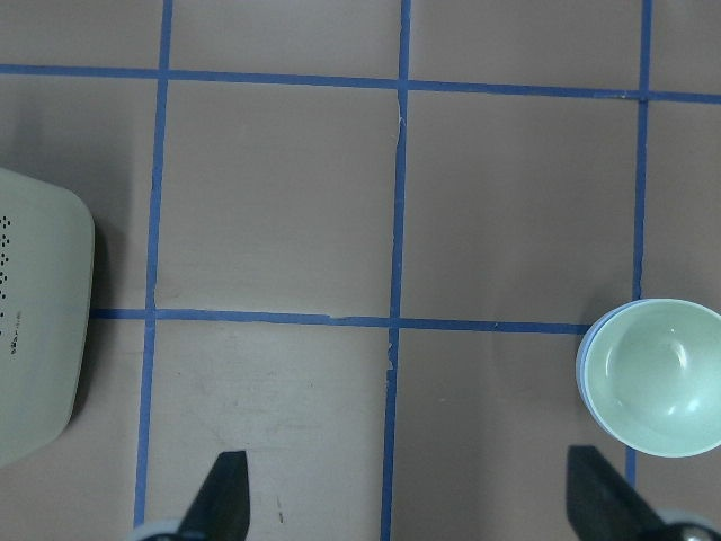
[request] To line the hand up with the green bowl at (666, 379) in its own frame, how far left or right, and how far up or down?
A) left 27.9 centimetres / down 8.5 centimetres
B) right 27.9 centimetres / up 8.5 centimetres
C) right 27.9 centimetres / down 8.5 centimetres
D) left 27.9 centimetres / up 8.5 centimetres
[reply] C
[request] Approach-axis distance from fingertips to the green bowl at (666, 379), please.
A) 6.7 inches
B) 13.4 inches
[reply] B
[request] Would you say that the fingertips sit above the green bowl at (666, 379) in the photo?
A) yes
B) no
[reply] B
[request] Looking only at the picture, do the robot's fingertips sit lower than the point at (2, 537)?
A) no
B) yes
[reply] A
